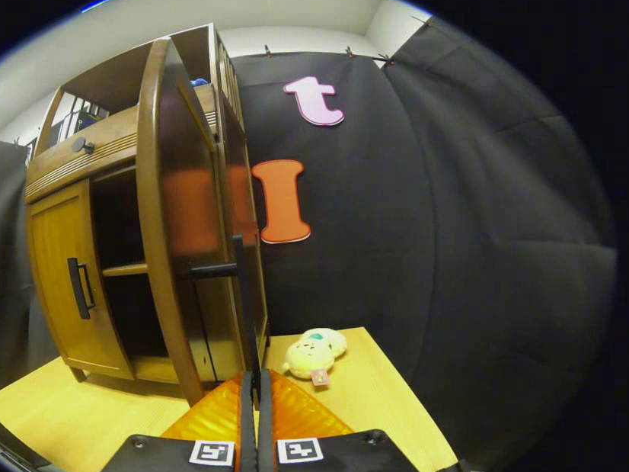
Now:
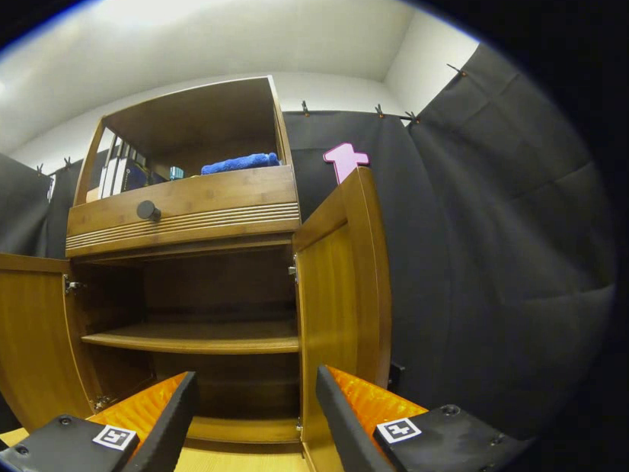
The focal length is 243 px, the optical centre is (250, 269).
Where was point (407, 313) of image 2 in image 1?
[383, 249]
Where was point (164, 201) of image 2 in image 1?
[96, 135]
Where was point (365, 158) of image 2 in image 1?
[330, 89]
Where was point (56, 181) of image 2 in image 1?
[32, 150]
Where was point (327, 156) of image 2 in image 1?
[287, 88]
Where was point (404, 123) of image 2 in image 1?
[378, 63]
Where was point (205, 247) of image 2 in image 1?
[129, 168]
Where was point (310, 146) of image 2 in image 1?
[269, 81]
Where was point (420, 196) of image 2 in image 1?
[395, 127]
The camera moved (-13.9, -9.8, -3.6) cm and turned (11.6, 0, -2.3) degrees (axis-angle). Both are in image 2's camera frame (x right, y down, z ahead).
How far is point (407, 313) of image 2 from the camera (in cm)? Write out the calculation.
Same point in image 1: (383, 249)
Lens distortion: too large to triangulate
Depth ~ 77.3 cm
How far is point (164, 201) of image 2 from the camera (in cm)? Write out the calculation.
Same point in image 1: (96, 135)
Lens distortion: too large to triangulate
Depth ~ 47.0 cm
